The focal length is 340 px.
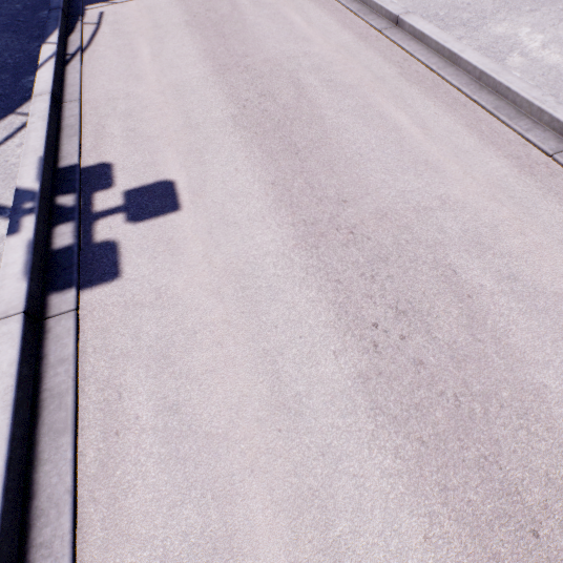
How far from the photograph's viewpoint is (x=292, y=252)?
4.11 meters

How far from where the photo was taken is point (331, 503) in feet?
8.79

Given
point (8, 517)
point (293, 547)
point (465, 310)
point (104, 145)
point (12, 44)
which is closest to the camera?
point (293, 547)

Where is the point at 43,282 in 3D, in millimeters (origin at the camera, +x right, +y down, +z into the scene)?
(-2811, -3, 4150)

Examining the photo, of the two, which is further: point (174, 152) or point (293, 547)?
point (174, 152)

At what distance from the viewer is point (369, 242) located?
13.4 ft

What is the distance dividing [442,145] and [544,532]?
4710 millimetres

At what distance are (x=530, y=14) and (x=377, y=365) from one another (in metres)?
9.09

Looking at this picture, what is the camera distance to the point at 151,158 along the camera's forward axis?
17.9 feet

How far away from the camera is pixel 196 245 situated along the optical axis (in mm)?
4327

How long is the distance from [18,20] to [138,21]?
4034mm

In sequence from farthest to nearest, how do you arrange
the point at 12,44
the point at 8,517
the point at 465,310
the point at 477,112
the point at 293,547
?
the point at 12,44 → the point at 477,112 → the point at 465,310 → the point at 8,517 → the point at 293,547

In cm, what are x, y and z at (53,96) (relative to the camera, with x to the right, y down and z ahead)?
(-430, -352, 649)

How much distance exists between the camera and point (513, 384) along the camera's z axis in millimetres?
2999

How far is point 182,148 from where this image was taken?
18.2 feet

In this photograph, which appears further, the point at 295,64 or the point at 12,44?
the point at 12,44

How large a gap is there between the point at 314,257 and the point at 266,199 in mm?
1245

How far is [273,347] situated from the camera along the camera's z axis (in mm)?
3456

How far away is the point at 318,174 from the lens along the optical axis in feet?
16.0

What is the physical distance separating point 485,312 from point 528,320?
1.34ft

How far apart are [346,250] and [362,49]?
18.1 ft

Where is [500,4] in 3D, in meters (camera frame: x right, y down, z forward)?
(5.23, -6.60, 7.55)

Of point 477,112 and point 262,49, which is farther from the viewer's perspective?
point 262,49
